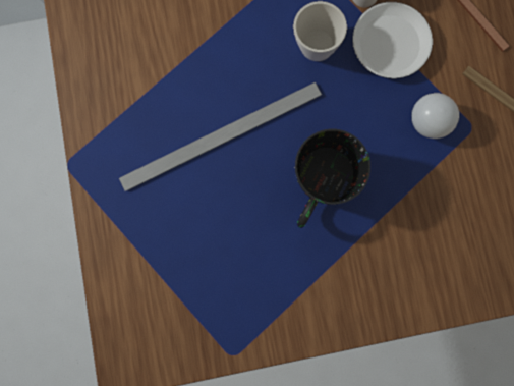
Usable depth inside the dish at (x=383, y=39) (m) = 0.014 meters
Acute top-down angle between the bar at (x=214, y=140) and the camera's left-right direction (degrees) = 26°
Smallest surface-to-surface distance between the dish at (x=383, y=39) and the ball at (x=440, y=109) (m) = 0.036 meters
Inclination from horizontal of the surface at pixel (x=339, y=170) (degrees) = 0°
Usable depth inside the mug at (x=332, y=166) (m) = 0.083 meters
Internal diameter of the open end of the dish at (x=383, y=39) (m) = 0.100 meters
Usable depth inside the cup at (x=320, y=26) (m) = 0.055 meters
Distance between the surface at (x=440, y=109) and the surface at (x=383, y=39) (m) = 0.134 meters
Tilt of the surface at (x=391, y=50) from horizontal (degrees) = 0°
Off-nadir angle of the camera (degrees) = 6°
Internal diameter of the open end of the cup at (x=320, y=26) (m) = 0.060 meters
